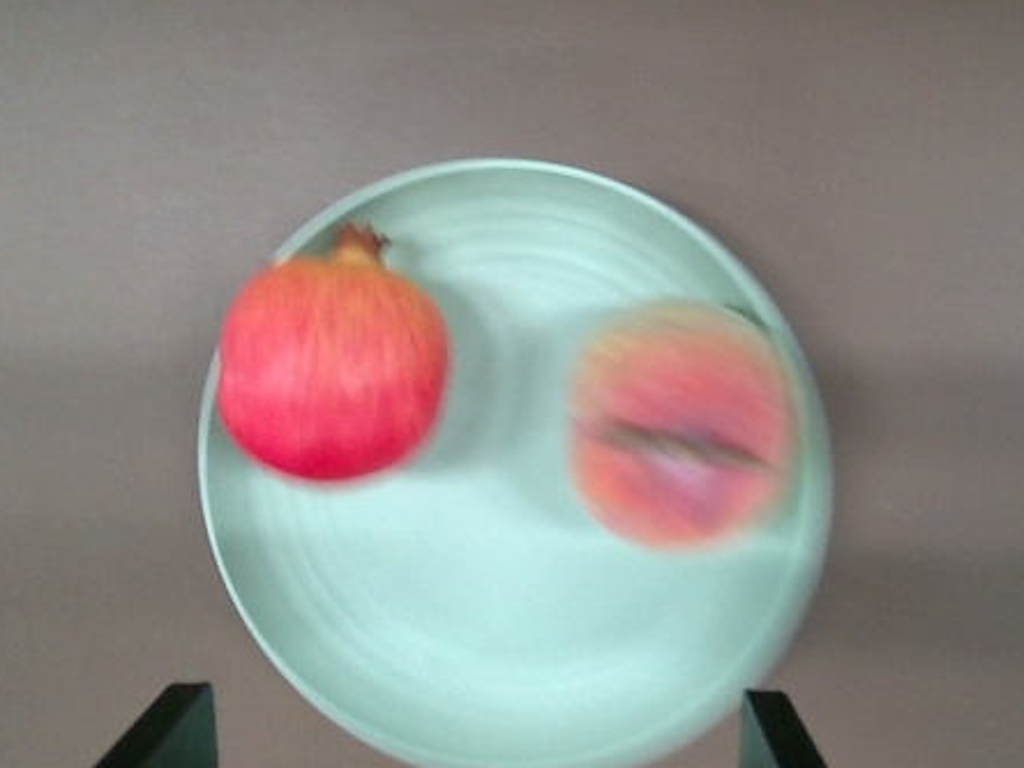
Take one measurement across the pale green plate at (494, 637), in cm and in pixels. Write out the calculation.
True size ≈ 22.9 cm
Opposite edges: (364, 738), (672, 210)
Size in pixels = √((672 - 364)² + (738 - 210)²) = 611 px
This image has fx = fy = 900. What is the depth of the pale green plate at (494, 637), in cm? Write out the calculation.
Distance = focal length · true size / size in pixels = 900 · 22.9 / 611 = 33.7 cm
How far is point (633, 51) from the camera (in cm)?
32.2
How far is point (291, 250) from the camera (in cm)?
31.7
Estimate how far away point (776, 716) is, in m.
0.135
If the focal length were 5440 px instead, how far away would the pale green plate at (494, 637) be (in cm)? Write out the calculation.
Distance = focal length · true size / size in pixels = 5440 · 22.9 / 611 = 203.9 cm
